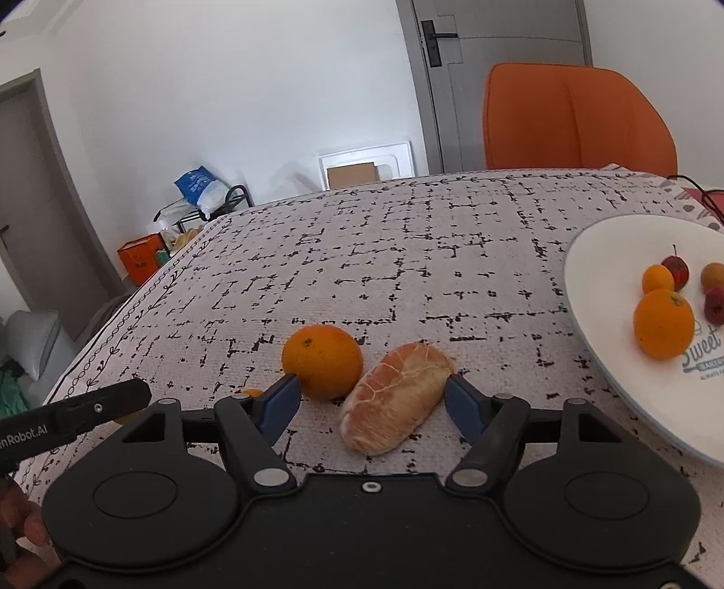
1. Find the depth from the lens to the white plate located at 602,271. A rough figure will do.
about 0.17 metres
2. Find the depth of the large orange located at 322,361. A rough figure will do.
about 0.16 metres
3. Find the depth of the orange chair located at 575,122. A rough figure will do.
about 0.54 metres
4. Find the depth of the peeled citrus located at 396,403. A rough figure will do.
about 0.15 metres
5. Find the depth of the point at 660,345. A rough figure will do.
about 0.12 metres
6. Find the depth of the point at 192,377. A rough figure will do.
about 0.21 metres
